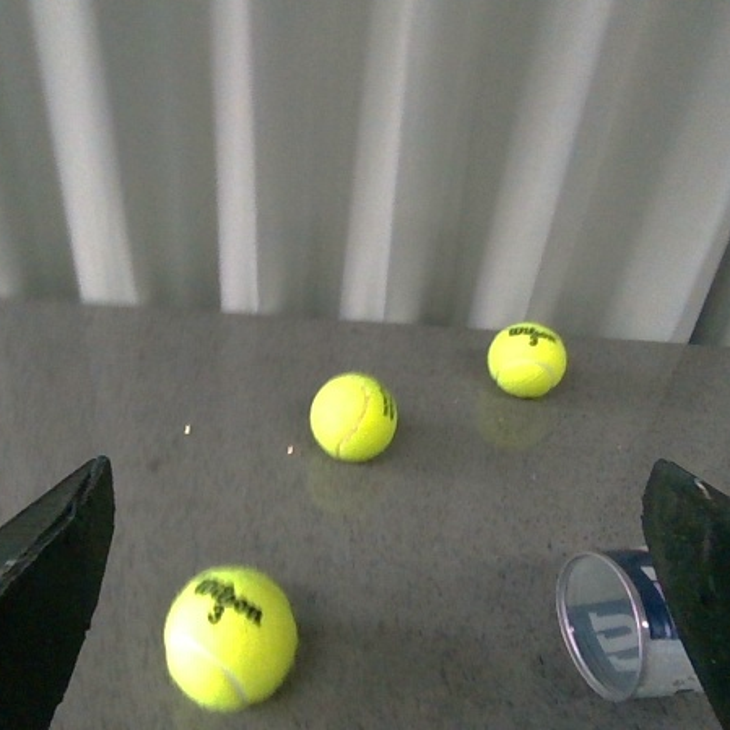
How far left/right must the TCP travel to sit in line with the tennis ball near 233,639? Report lengths in centimetres. Round it. Answer in JSON. Positive means right. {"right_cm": -5}
How far ahead, along the approach direction, is the tennis ball near 233,639 from the gripper fingers? Report lengths in centimetres. Round it. Answer in JSON. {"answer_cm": 12}
Estimate the vertical offset, in the gripper's own frame, from the end-effector axis to the tennis ball near 233,639. Report lengths in centimetres. Round it. Answer in JSON. Count down as positive. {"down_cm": 21}
